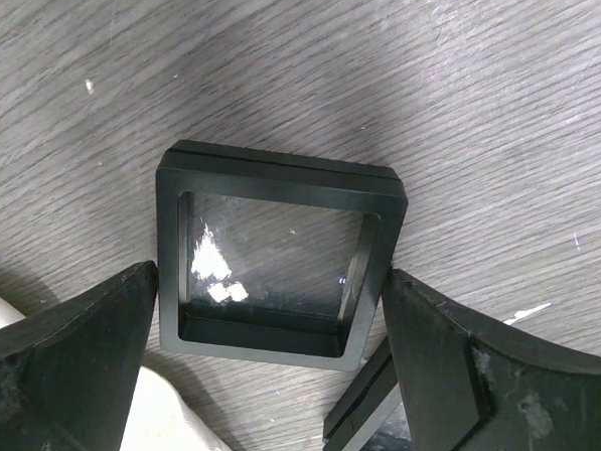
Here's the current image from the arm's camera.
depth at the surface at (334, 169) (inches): 5.1
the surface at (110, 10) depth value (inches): 4.5
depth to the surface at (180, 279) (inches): 5.5
